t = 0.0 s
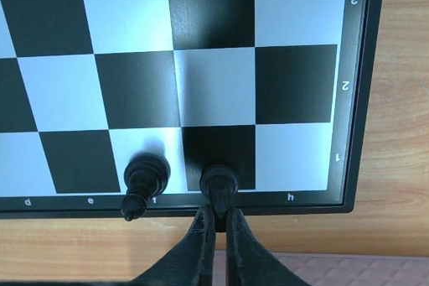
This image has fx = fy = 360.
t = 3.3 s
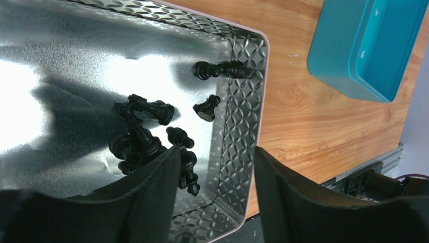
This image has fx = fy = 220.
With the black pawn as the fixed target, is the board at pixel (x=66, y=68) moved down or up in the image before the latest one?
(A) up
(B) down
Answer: B
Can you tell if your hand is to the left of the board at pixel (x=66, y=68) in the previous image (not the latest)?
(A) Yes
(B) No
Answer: B
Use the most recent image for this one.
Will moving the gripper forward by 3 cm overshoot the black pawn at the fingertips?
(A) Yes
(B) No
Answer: B
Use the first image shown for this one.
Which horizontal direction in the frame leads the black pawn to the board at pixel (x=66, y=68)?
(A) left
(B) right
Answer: A
